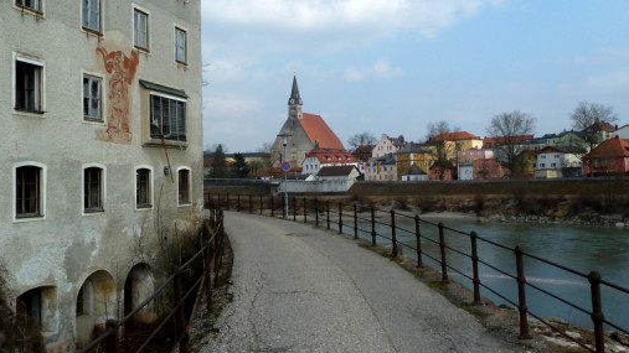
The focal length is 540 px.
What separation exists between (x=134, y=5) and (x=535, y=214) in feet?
151

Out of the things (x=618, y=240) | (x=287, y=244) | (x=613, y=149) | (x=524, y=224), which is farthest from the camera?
(x=613, y=149)

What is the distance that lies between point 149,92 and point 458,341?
13.1 metres

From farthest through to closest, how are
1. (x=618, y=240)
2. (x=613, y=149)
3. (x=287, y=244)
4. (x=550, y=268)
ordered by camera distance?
(x=613, y=149)
(x=618, y=240)
(x=550, y=268)
(x=287, y=244)

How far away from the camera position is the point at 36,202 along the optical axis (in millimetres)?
12633

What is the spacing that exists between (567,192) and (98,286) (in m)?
52.6

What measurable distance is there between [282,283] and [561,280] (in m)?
16.5

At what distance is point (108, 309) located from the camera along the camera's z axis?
14617mm

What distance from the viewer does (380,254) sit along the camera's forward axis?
13.5 meters

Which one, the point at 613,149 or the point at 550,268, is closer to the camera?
the point at 550,268

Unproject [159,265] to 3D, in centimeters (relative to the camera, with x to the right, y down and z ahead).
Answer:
(-493, 285, 1712)

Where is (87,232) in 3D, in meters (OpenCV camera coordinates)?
(-5.85, 1.44, 13.93)

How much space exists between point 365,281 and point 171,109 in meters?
10.4

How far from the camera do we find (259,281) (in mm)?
10043

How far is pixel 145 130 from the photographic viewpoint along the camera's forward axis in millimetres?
16493

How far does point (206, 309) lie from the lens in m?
8.21

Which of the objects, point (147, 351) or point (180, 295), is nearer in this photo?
point (180, 295)

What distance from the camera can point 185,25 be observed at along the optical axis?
1910 cm

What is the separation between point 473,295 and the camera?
8.68m

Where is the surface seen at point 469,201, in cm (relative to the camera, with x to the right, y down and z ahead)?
(1715, 276, 5925)

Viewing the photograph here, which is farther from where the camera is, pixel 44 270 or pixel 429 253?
pixel 429 253

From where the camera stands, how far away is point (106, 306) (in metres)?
14.4

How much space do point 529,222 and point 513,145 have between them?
1227 inches
